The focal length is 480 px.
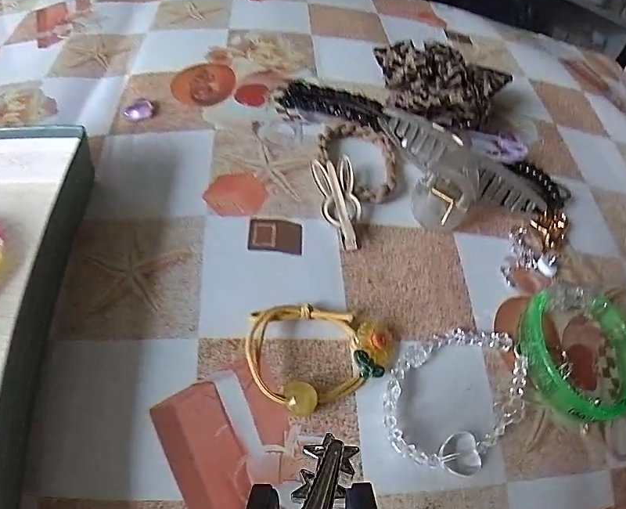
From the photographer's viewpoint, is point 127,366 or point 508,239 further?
point 508,239

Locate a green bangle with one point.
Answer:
[581,359]

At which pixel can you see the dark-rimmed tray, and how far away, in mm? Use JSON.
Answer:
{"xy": [48, 276], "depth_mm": 181}

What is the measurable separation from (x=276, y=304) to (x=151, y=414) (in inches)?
2.81

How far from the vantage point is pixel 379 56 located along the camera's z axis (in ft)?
1.025

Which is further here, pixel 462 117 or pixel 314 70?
pixel 314 70

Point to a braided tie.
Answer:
(357, 160)

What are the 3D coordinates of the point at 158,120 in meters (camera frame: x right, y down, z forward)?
(-0.090, -0.083, 0.272)

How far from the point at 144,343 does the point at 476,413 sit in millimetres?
146

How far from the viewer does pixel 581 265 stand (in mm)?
262

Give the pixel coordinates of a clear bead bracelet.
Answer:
(453, 399)

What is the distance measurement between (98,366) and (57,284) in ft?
0.147

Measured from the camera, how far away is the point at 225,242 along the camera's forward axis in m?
0.225

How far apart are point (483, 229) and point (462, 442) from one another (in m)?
0.125

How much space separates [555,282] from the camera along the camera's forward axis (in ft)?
0.818

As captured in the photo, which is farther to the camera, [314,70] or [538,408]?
[314,70]

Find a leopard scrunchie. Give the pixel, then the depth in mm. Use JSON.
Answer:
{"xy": [437, 70], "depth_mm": 296}

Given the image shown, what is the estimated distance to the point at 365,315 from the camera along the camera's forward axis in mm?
214

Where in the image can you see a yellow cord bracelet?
[315,352]

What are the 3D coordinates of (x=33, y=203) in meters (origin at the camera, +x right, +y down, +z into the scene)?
(-0.141, -0.033, 0.218)

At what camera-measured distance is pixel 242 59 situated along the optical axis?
32.3cm

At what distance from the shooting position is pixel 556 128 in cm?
35.0

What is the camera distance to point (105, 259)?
0.690ft
